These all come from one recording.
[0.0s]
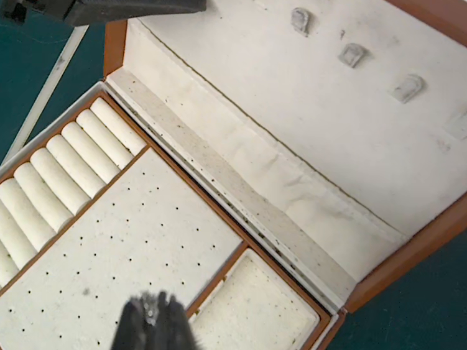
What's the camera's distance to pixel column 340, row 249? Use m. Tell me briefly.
Roughly 0.298 m from the viewpoint.
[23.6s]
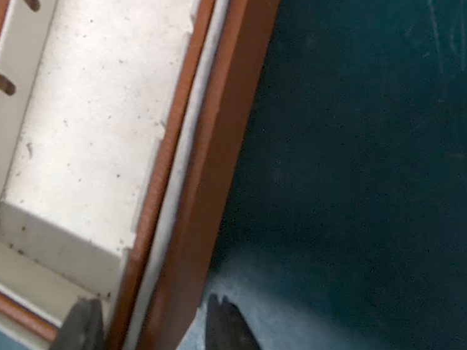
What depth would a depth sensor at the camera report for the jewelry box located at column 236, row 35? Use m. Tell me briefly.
About 0.095 m from the camera.
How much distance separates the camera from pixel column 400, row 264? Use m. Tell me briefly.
It's 0.156 m away.
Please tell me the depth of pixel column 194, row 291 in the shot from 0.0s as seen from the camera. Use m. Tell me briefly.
Close to 0.285 m.
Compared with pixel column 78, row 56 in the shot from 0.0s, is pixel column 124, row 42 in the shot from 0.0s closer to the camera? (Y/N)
Y
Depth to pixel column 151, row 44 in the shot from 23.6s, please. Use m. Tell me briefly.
0.119 m.
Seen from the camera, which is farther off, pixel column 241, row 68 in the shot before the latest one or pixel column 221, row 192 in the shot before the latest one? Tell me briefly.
Farther: pixel column 221, row 192 in the shot before the latest one
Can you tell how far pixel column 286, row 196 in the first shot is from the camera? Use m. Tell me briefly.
0.296 m.
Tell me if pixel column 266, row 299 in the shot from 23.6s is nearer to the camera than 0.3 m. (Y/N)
Y
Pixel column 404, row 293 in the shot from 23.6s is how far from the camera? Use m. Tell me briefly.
Estimated at 0.156 m.
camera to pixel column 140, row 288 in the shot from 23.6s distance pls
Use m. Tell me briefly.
About 0.097 m.
